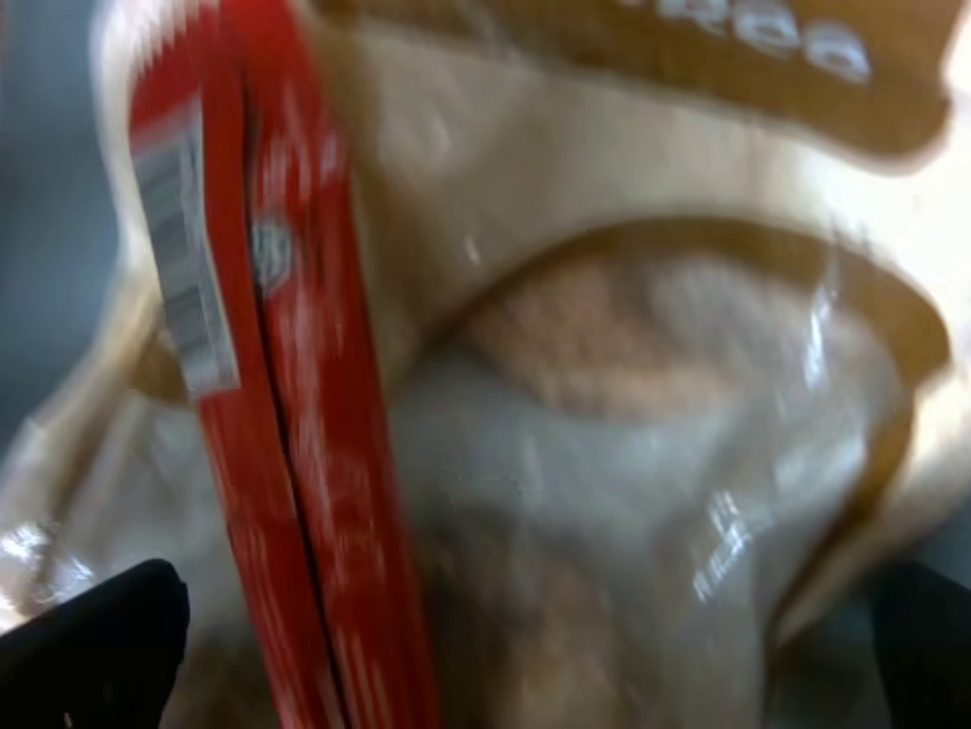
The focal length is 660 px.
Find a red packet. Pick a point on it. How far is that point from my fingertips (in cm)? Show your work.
Where the fingertips would meet: at (518, 599), depth ≈ 9.5 cm
Red packet: at (235, 140), depth ≈ 7.5 cm
Ahead = object depth - fingertip depth = 7.5 - 9.5 = -2.0 cm
Right of the fingertips ≈ -3.2 cm
Down from the fingertips ≈ -6.0 cm
Total distance = √(ahead² + right² + down²) = √((-2.0)² + (-3.2)² + (-6.0)²) = 7.1 cm
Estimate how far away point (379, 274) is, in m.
0.087
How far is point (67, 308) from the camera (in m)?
0.104
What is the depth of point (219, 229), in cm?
7.6
